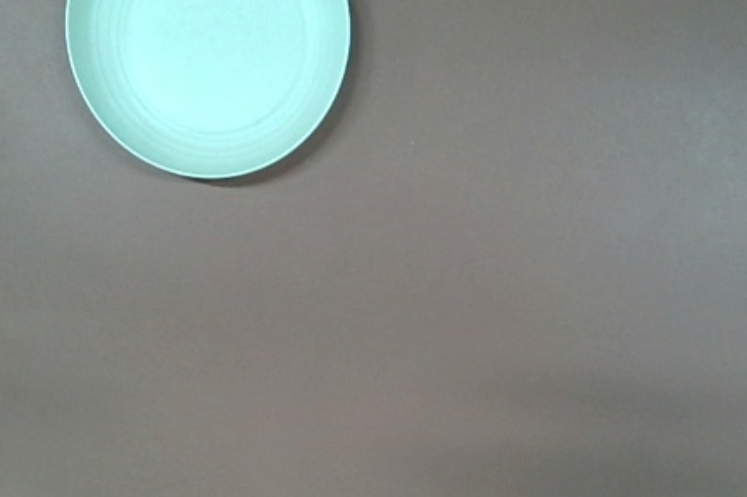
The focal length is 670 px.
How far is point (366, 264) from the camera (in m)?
0.58
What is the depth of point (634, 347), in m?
0.58
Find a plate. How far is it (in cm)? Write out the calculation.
Position in the image: (209, 7)
Edge pixels: (66, 39), (349, 39)
Apparent size = 349 - 66 = 283 px
Physical size: about 22.7 cm
Distance = focal length * physical size / apparent size = 670 * 22.7 / 283 = 53.7 cm
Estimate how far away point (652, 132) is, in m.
0.55
